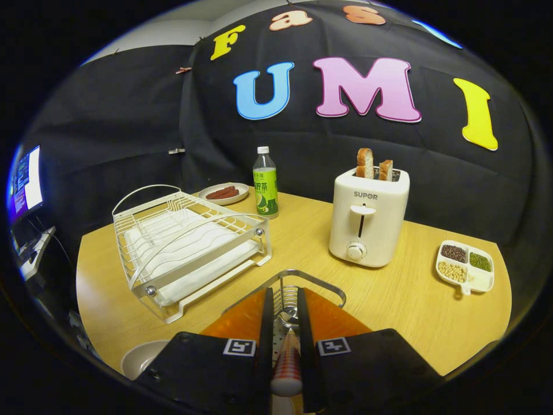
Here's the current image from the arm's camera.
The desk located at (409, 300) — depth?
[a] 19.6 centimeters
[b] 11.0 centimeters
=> [a] 19.6 centimeters
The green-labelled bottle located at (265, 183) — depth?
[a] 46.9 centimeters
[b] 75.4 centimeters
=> [a] 46.9 centimeters
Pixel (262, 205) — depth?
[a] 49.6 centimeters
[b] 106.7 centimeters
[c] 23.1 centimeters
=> [a] 49.6 centimeters
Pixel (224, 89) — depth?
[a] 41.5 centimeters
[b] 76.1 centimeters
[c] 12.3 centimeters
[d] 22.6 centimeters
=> [b] 76.1 centimeters
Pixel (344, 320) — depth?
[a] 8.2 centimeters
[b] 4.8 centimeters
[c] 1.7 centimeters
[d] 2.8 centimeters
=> [a] 8.2 centimeters
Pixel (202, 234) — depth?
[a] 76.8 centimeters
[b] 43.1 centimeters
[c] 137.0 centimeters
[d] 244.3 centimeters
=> [b] 43.1 centimeters
